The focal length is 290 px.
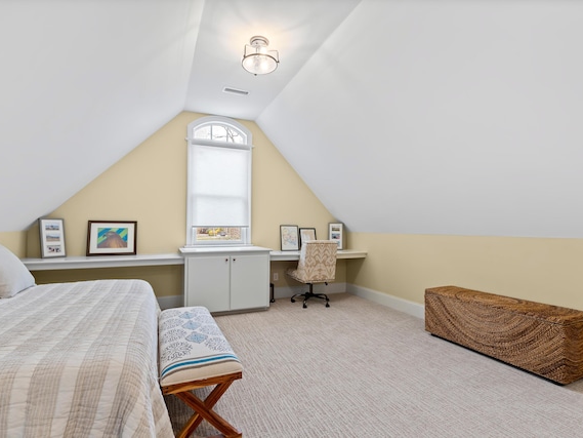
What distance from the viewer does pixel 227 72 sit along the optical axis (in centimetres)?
312

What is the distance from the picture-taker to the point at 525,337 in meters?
2.36

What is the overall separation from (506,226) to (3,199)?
4.48 metres

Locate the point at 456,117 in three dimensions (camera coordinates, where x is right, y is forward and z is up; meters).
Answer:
(1.31, 2.38, 0.81)

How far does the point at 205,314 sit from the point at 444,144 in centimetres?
249

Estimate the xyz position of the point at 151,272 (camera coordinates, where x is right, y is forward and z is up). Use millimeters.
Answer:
(-1881, 3867, -711)

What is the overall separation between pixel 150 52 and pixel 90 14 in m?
0.71

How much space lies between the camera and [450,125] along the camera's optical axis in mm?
2466

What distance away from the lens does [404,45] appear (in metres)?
2.22

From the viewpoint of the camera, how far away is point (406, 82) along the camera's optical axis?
243cm

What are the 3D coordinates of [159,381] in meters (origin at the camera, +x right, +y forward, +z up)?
(-0.69, 1.51, -0.84)

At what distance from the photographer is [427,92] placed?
239 centimetres

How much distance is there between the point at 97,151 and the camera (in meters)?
2.99

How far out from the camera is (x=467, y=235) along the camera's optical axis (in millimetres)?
3310

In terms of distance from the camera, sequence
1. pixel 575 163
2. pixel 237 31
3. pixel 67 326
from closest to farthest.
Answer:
pixel 67 326 → pixel 575 163 → pixel 237 31

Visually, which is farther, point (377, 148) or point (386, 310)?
point (386, 310)

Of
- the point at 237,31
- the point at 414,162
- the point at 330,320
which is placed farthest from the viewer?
the point at 330,320

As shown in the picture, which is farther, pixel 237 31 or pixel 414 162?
pixel 414 162

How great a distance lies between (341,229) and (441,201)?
205 cm

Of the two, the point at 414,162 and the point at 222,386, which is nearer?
the point at 222,386

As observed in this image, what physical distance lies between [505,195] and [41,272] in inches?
192

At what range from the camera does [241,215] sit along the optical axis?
447 cm

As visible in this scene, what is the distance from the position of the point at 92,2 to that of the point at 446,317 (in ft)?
11.9
